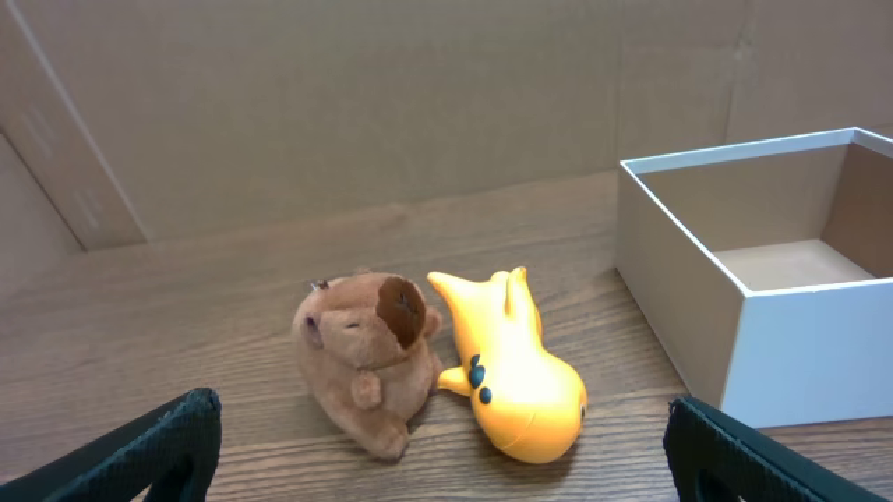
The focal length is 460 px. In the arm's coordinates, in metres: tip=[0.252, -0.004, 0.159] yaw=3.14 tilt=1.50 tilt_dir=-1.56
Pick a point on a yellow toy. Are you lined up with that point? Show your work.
Yellow toy: at (522, 385)
Where the gripper would land if it went straight down: below the picture
Gap right in the picture ≈ 0.024 m
Gap up in the picture ≈ 0.105 m
Picture right, in the arm's axes = (cos(yaw), sin(yaw)) = (cos(3.14), sin(3.14)) = (-1.000, 0.002)
Picture up, in the arm's axes = (-sin(yaw), cos(yaw)) = (-0.002, -1.000)
Move = gap right × picture right + gap up × picture up = 0.024 × (-1.000, 0.002) + 0.105 × (-0.002, -1.000) = (-0.024, -0.105) m
Goal = tip + move = (0.252, -0.004) + (-0.024, -0.105) = (0.228, -0.109) m
Distance to move = √((-0.024)² + (-0.105)²) = 0.108 m
Lined up (within 0.02 m)? 0.108 ≥ 0.02, so no
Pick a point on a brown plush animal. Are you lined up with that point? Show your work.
Brown plush animal: at (364, 325)
Where the gripper would land if it went straight down: below the picture
Gap right in the picture ≈ -0.056 m
Gap up in the picture ≈ 0.128 m
Picture right, in the arm's axes = (cos(yaw), sin(yaw)) = (cos(3.14), sin(3.14)) = (-1.000, 0.002)
Picture up, in the arm's axes = (-sin(yaw), cos(yaw)) = (-0.002, -1.000)
Move = gap right × picture right + gap up × picture up = -0.056 × (-1.000, 0.002) + 0.128 × (-0.002, -1.000) = (0.056, -0.128) m
Goal = tip + move = (0.252, -0.004) + (0.056, -0.128) = (0.308, -0.132) m
Distance to move = √(0.056² + (-0.128)²) = 0.140 m
Lined up (within 0.02 m)? 0.140 ≥ 0.02, so no
